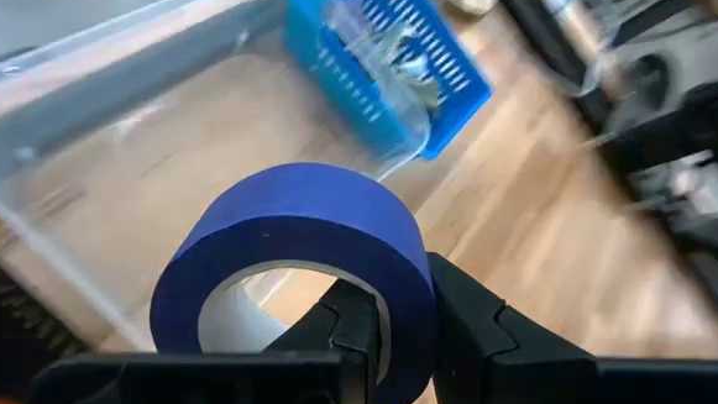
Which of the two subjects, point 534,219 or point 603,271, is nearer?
point 534,219

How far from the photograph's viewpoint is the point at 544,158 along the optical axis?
450mm

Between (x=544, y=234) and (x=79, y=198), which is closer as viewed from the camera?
(x=79, y=198)

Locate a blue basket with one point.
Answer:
[388,63]

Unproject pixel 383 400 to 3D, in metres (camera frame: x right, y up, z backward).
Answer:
(0.005, -0.041, -0.081)

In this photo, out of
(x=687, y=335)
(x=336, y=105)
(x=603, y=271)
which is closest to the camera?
(x=336, y=105)

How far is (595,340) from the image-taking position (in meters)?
0.409

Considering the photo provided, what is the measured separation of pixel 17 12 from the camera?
0.743 ft

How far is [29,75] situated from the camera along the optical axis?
0.187 meters

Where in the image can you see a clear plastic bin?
[125,168]

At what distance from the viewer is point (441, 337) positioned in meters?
0.080

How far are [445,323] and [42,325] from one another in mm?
207

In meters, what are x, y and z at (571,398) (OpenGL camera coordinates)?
(0.021, -0.020, -0.039)

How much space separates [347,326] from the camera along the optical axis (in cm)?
6.6

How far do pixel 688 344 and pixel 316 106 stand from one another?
55.6 cm

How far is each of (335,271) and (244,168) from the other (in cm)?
21.3

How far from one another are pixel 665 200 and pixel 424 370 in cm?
58.7

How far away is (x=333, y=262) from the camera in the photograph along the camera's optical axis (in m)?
0.073

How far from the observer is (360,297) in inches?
3.04
